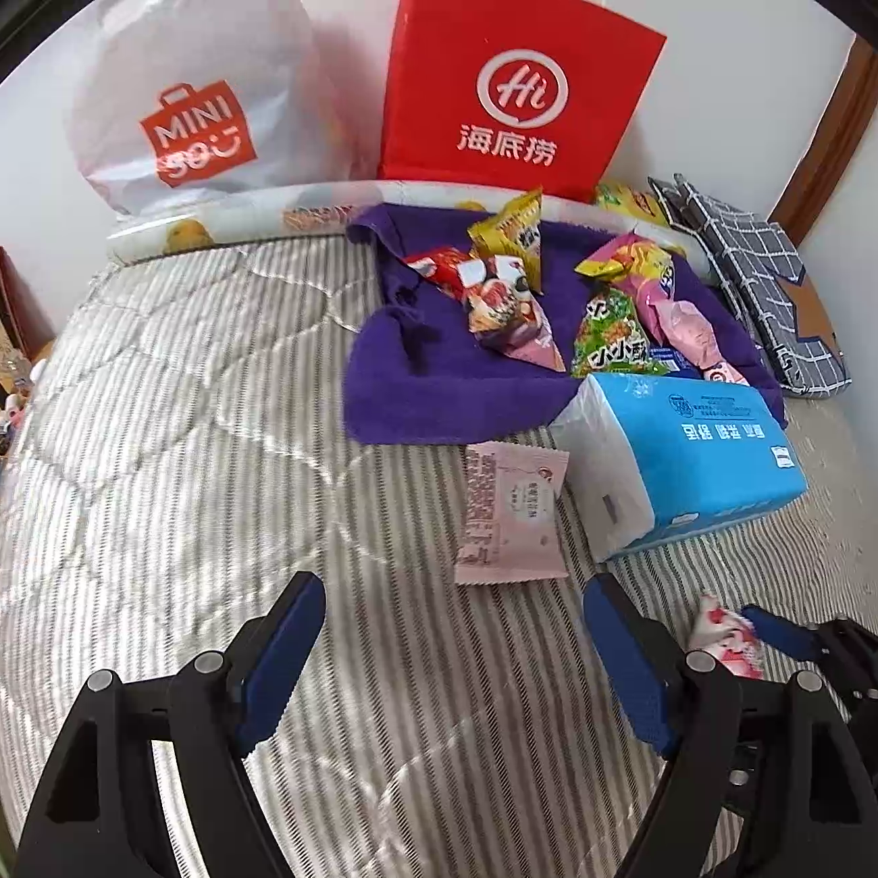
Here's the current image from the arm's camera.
If the camera swivels sideways, in which direction, left or right, is the blue tissue pack lost before it is ever centred?
=> Left
A point further along the ray from the blue tissue pack past the flat pink packet at <509, 514> lies on which side of the flat pink packet at <509, 514>, right or left?
=> Left
